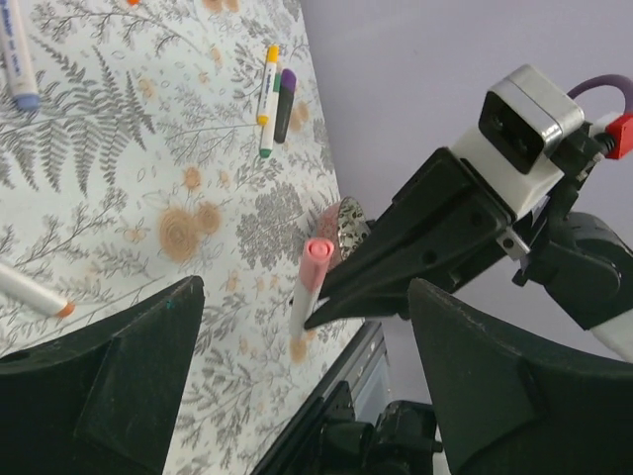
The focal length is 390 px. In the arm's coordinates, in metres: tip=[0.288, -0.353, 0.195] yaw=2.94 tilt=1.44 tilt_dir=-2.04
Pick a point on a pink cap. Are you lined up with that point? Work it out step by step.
Pink cap: pixel (319, 249)
Spot straight below the gripper: (41, 323)
Gap right in the picture ≈ 0.008 m
Gap up in the picture ≈ 0.018 m
Picture right, in the arm's axes = (cos(yaw), sin(yaw)) = (cos(2.94), sin(2.94)) = (-0.980, 0.200)
Picture up, in the arm's axes = (-sin(yaw), cos(yaw)) = (-0.200, -0.980)
Move = gap right * picture right + gap up * picture up = 0.008 * (-0.980, 0.200) + 0.018 * (-0.200, -0.980) = (-0.011, -0.016) m
Target = tip + move = (0.288, -0.353) + (-0.011, -0.016) = (0.277, -0.369) m
Length of the move = sqrt((-0.011)^2 + (-0.016)^2) = 0.019 m
Lined up (within 0.02 m)? 0.019 < 0.02, so yes
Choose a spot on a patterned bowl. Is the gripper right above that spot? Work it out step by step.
Patterned bowl: pixel (337, 218)
Spot straight below the gripper: (41, 323)
Gap right in the picture ≈ 0.276 m
Gap up in the picture ≈ 0.174 m
Picture right, in the arm's axes = (cos(yaw), sin(yaw)) = (cos(2.94), sin(2.94)) = (-0.980, 0.200)
Picture up, in the arm's axes = (-sin(yaw), cos(yaw)) = (-0.200, -0.980)
Move = gap right * picture right + gap up * picture up = 0.276 * (-0.980, 0.200) + 0.174 * (-0.200, -0.980) = (-0.305, -0.115) m
Target = tip + move = (0.288, -0.353) + (-0.305, -0.115) = (-0.017, -0.468) m
Length of the move = sqrt((-0.305)^2 + (-0.115)^2) = 0.326 m
Lined up (within 0.02 m)? 0.326 >= 0.02, so no
